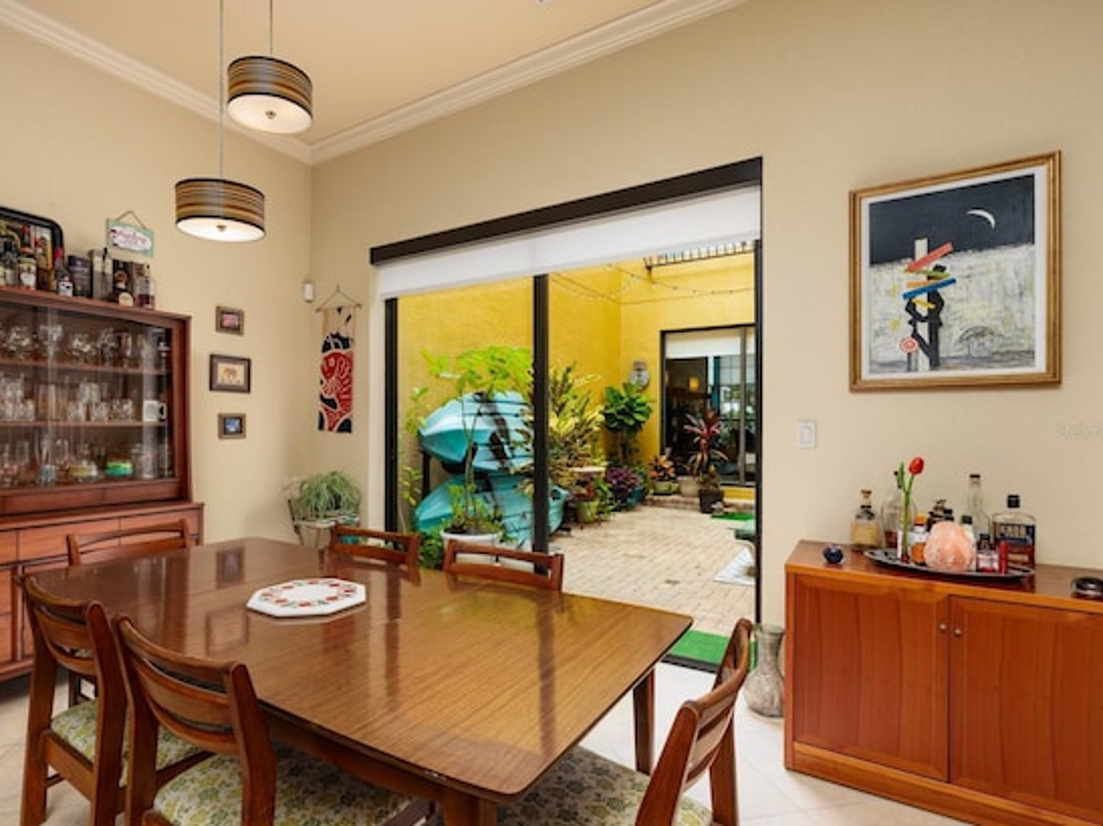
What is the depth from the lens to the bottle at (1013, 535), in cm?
205.3
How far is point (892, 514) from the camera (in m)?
2.361
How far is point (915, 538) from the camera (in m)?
2.107
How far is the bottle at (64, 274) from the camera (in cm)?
301.0
